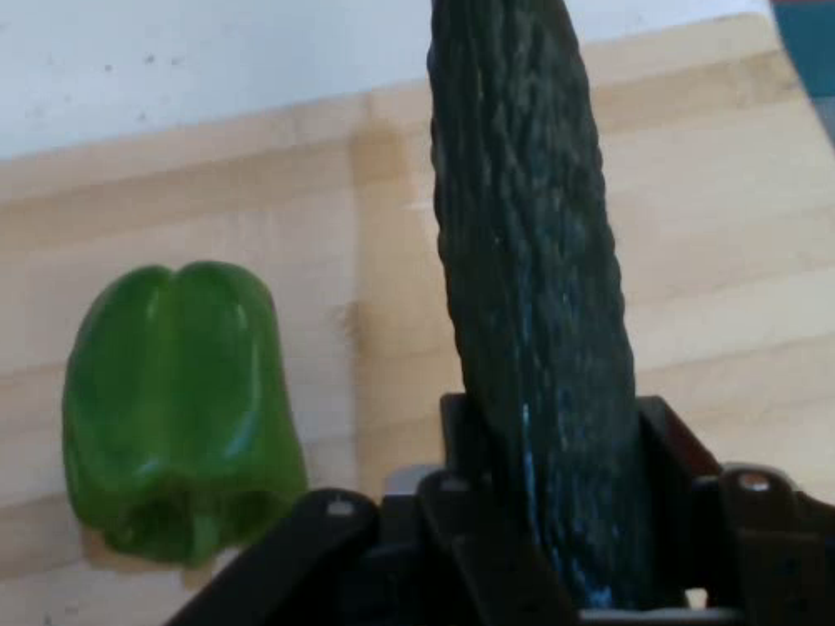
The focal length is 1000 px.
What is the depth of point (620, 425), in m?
0.157
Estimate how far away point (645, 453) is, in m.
0.162
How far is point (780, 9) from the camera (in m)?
0.944
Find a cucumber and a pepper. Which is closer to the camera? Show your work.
Cucumber: at (532, 278), depth ≈ 15.9 cm
Pepper: at (179, 412), depth ≈ 28.0 cm
Comparison: 15.9 < 28.0
Closer: cucumber
